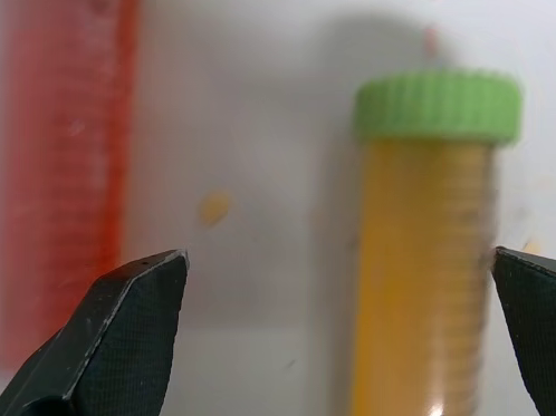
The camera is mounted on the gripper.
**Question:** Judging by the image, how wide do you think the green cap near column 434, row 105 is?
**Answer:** 0.014 m

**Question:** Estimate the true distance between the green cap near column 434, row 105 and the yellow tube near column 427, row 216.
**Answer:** 0.023 m

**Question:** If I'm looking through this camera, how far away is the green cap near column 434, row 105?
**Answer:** 0.087 m

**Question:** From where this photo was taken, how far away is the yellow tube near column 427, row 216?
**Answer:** 0.092 m

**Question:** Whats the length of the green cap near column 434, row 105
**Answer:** 0.035 m

